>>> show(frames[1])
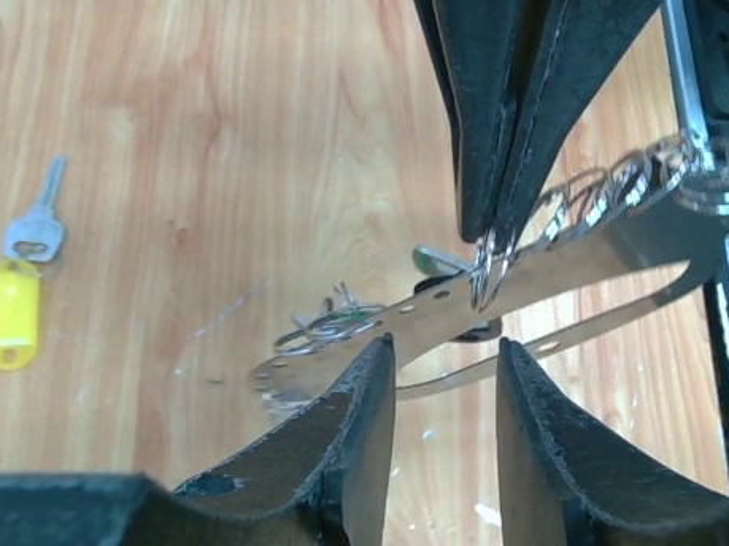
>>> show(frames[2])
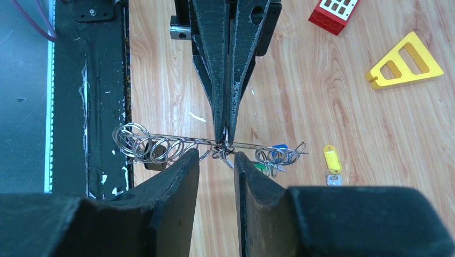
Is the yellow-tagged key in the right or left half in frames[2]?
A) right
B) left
A)

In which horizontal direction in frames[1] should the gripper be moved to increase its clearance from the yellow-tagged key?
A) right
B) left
A)

